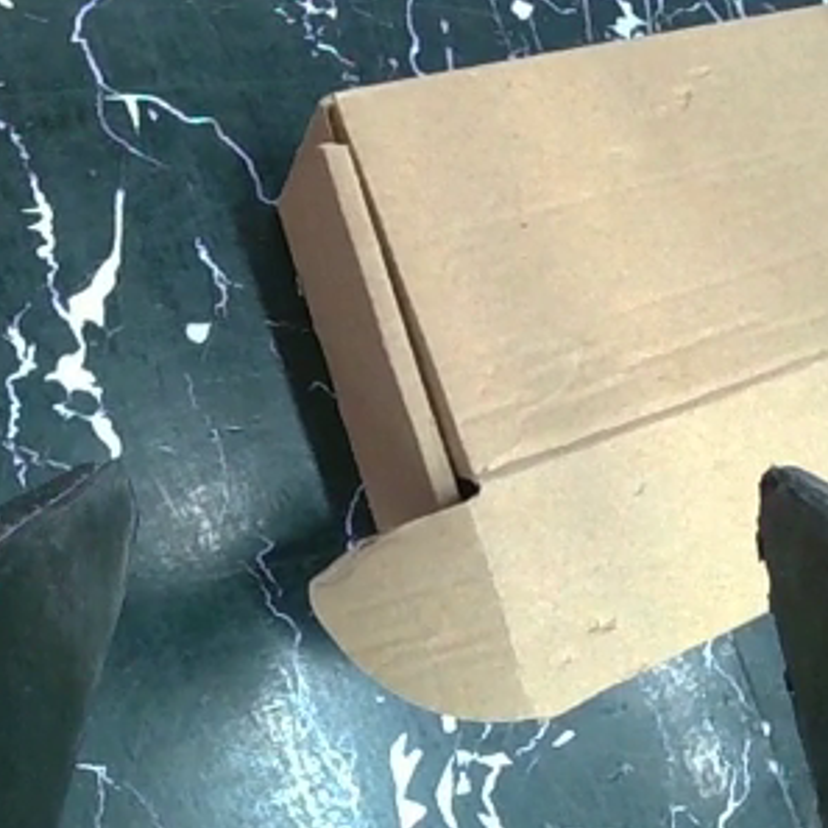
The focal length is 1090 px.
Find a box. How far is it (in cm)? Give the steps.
Position in the image: (611, 280)
Edge pixels: (604, 44), (712, 637)
Size in the image = sqrt((712 - 604)**2 + (637 - 44)**2) = 603 px
Physical size ~ 14.2 cm
Depth = focal length * physical size / size in the image = 1090 * 14.2 / 603 = 25.7 cm
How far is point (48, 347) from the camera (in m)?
0.252
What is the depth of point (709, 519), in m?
0.244
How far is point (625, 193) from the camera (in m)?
0.256
